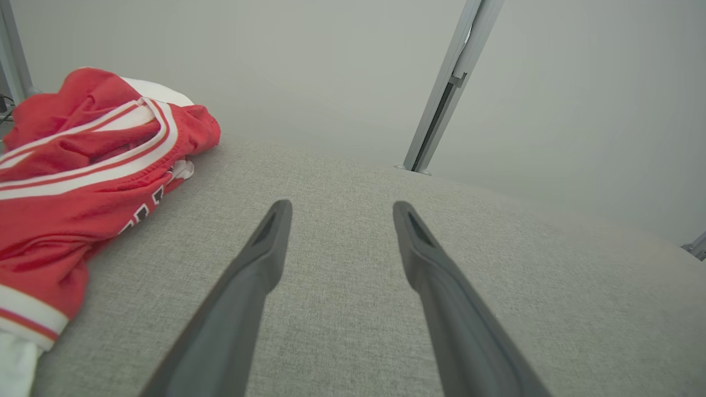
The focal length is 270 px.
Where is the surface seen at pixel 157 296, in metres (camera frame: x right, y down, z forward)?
(-0.130, 0.065, 0.179)

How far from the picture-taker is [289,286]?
8.11 inches

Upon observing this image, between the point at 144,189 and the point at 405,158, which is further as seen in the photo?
the point at 405,158

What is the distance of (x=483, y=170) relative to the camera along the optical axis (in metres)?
0.767

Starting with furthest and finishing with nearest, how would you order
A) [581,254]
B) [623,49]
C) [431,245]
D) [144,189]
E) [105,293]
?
[623,49] > [581,254] > [144,189] > [105,293] > [431,245]

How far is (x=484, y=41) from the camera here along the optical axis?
58.9 centimetres

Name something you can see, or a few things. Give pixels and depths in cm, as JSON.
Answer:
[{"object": "garment", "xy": [68, 182], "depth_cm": 17.4}]

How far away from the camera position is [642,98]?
0.636 metres

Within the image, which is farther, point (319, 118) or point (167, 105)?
point (319, 118)

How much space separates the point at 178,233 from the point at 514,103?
2.445 ft

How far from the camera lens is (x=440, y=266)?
0.243 ft

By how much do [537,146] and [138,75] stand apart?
1034 mm

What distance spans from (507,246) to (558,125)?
57.4cm

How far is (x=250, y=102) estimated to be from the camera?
67.1cm

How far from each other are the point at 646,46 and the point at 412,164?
592 millimetres

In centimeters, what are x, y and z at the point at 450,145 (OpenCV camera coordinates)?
(26.2, -14.3, 73.1)

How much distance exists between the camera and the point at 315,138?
71.9 centimetres

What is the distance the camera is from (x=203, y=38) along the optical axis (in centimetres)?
59.3
